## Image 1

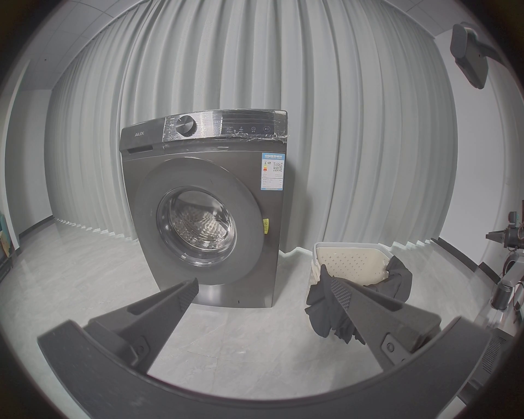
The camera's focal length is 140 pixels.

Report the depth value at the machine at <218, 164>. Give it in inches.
15.6 in.
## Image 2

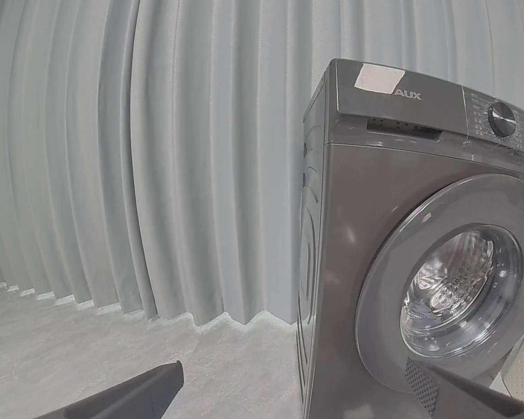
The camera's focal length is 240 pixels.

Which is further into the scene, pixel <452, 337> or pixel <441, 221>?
My answer is pixel <452, 337>.
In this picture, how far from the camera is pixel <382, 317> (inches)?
Looks like 13.1 in.
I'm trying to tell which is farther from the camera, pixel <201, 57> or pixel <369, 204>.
Pixel <201, 57> is further.
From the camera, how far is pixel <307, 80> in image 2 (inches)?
31.7 in or so.
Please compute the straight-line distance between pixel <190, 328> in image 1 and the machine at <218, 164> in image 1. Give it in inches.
Somewhere around 28.4 in.
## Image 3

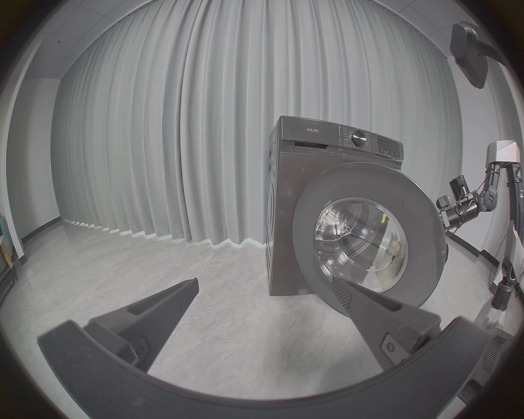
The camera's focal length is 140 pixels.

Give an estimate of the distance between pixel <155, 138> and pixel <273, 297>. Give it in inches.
They're about 54.9 in apart.
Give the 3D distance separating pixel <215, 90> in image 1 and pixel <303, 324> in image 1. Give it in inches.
Just about 56.5 in.
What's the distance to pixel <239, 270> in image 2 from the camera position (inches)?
Approximately 36.3 in.
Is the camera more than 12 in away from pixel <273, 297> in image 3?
Yes.
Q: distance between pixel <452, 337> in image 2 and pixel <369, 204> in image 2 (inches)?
approx 16.0 in
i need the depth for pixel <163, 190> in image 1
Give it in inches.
The camera is 15.7 in from pixel <163, 190> in image 1.
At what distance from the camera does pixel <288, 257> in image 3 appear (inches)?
It's about 23.6 in away.
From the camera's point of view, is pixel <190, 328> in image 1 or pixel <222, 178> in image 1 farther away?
I'd go with pixel <190, 328> in image 1.
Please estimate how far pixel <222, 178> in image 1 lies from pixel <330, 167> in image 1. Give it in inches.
29.9 in or so.
